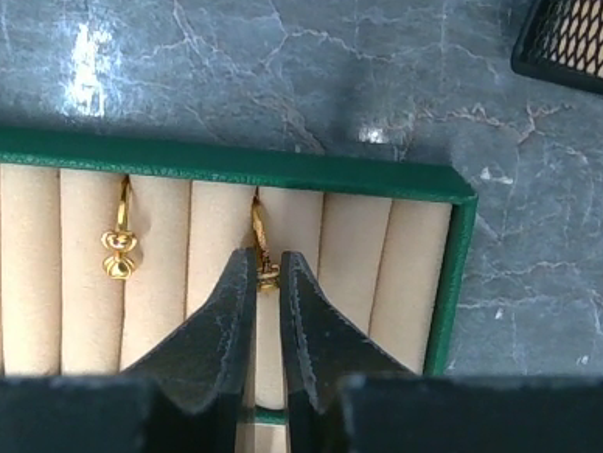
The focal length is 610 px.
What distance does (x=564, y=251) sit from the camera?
174 mm

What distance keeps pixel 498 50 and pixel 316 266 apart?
7.2cm

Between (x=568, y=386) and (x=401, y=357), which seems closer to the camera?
(x=568, y=386)

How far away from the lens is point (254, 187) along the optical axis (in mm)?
147

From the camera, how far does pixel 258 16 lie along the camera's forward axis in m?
0.15

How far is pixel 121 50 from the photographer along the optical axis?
0.497ft

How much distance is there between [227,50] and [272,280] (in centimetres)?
6.1

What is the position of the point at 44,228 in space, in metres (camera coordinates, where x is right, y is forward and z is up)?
(-0.063, 0.147, 0.000)

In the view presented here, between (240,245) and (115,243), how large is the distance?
1.18 inches

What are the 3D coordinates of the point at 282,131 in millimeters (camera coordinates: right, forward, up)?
(-5, 160, 25)

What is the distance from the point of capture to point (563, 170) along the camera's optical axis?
16.5cm

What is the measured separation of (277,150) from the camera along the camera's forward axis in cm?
16.1

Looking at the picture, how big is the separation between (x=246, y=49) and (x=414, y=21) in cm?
4.3

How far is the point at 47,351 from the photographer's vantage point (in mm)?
159

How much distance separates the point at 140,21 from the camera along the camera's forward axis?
14.9 cm

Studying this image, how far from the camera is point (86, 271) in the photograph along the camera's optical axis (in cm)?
15.1

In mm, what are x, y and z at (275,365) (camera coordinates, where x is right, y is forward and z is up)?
(-7, 161, -36)

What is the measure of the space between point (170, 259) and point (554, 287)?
0.11 meters

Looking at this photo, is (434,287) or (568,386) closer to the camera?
(568,386)

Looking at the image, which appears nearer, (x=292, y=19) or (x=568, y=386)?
(x=568, y=386)

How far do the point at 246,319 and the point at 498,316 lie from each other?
0.345 feet
